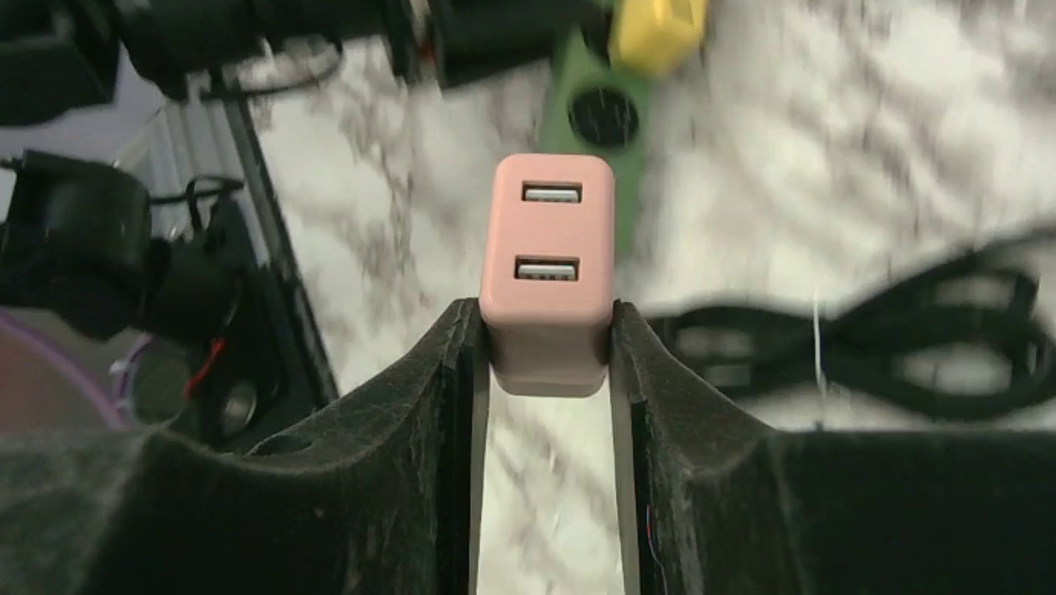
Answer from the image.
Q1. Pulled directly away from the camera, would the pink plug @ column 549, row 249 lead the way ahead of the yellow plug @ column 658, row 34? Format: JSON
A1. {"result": "no"}

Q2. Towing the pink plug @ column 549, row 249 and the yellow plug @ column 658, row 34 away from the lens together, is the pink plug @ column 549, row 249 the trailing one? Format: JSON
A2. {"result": "yes"}

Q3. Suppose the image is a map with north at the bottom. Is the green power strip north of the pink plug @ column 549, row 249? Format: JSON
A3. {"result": "no"}

